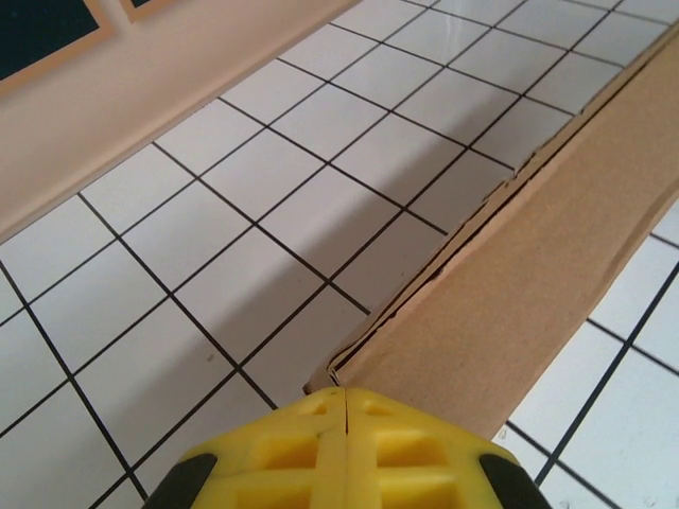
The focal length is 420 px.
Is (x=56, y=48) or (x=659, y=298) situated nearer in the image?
(x=659, y=298)

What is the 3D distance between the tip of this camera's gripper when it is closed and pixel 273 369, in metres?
0.23

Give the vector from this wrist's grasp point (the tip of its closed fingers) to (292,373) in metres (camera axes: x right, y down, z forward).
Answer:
(-0.035, 0.053, 0.220)

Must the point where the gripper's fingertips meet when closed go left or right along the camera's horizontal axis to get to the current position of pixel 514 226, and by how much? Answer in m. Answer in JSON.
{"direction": "right", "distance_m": 0.070}

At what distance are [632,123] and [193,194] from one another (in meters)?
0.37

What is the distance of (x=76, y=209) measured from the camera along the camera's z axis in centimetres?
44.6

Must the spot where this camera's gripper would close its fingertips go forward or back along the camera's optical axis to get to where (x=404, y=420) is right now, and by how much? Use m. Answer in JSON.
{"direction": "back", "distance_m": 0.018}

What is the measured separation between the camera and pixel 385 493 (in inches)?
2.23

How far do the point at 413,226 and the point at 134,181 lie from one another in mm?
308

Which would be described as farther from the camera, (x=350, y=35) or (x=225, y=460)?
(x=350, y=35)

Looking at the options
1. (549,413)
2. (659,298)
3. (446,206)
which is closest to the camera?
(549,413)

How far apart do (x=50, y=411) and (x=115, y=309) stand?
9.1 centimetres

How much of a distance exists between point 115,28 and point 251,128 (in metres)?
0.17

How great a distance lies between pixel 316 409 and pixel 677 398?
0.30m

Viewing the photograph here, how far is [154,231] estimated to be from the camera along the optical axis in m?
0.41

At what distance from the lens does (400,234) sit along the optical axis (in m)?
0.37

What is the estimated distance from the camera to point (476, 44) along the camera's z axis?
0.51 m

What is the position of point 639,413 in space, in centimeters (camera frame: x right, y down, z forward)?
(19.3, 10.0, 26.5)

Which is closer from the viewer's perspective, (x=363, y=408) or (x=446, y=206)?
(x=363, y=408)

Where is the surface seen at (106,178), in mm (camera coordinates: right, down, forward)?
(-260, -88, 468)

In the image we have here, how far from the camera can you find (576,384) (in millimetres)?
280

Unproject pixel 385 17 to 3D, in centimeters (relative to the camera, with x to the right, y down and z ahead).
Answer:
(6.7, -33.1, 57.6)

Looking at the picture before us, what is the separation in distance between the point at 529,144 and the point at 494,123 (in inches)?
1.77

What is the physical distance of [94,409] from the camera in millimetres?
319

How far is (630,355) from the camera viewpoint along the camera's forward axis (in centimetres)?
28.5

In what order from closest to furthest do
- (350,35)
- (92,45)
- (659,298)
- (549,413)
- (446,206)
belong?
(549,413)
(659,298)
(446,206)
(92,45)
(350,35)

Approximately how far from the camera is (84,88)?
44.7 cm
